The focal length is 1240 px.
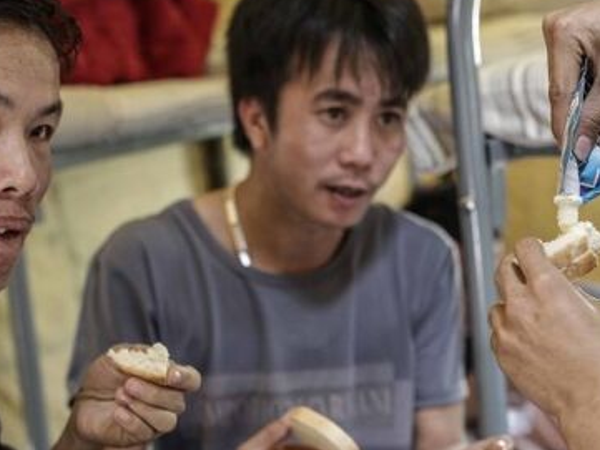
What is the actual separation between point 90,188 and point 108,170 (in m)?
0.06

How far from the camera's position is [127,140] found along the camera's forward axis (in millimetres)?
1870

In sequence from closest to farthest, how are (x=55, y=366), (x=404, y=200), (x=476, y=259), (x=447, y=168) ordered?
(x=476, y=259) → (x=447, y=168) → (x=55, y=366) → (x=404, y=200)

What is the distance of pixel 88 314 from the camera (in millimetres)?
1504

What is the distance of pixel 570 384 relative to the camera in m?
0.91

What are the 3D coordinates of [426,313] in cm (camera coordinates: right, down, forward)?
(17, 12, 166)

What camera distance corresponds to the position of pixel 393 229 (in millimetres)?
1679

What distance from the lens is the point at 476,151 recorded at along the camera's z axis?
1.46m

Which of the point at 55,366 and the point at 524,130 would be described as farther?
the point at 55,366

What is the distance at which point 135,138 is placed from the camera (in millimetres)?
1891

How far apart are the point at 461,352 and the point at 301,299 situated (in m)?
0.28

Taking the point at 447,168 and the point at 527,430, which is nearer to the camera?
the point at 447,168

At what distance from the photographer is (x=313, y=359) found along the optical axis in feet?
5.17

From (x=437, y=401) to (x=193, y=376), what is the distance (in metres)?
0.62

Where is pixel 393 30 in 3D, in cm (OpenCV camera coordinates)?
(12, -24, 156)

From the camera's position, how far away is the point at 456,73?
1428mm

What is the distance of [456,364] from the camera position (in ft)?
5.49

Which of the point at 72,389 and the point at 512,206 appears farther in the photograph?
the point at 512,206

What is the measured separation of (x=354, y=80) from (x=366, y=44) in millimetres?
51

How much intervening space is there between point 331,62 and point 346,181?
15cm

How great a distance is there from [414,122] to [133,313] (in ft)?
1.74

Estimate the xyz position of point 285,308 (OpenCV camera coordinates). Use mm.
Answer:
(-19, 105, 1570)

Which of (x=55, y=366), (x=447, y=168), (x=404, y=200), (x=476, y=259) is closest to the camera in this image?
(x=476, y=259)
